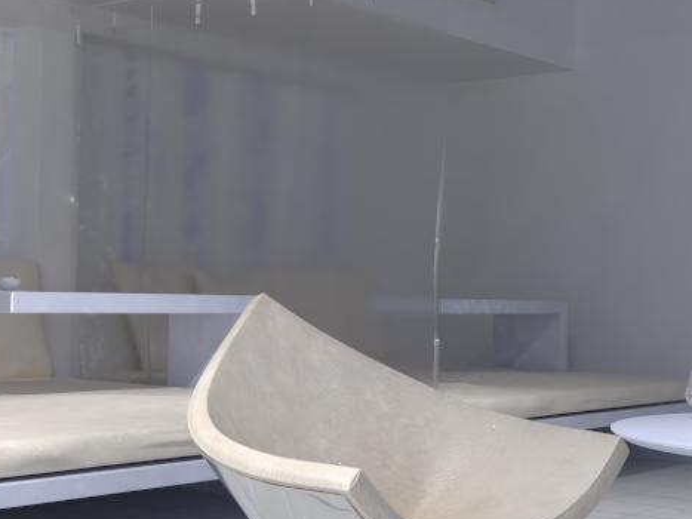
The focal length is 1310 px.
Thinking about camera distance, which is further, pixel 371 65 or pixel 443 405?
pixel 371 65

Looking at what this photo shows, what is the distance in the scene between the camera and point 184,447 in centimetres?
357

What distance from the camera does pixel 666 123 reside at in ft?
22.0

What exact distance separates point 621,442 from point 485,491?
316 mm

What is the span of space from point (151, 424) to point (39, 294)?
818 mm

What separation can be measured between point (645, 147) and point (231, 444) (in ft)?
15.8

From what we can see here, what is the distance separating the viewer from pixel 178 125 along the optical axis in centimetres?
530

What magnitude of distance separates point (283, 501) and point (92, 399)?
6.55 ft

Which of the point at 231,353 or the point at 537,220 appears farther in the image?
the point at 537,220

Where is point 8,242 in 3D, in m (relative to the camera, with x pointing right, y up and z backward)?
(-1.45, 0.07, -5.78)

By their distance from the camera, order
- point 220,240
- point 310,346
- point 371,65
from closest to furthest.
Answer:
1. point 310,346
2. point 371,65
3. point 220,240

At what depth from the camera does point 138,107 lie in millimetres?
5489

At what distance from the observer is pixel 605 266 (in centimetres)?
691

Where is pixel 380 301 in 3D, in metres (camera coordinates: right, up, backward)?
(0.12, -0.15, -4.60)

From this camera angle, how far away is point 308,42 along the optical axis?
4871mm

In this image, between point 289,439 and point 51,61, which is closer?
point 289,439

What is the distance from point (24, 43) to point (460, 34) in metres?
1.99

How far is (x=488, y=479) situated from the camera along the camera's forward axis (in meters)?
2.87

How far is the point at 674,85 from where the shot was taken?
21.9ft

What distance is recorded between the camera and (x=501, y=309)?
6.13 meters

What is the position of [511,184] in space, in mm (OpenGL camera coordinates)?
(931, 419, -7320)

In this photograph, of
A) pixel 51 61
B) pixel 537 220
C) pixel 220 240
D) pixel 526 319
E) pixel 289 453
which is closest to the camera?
pixel 289 453

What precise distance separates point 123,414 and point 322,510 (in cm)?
171
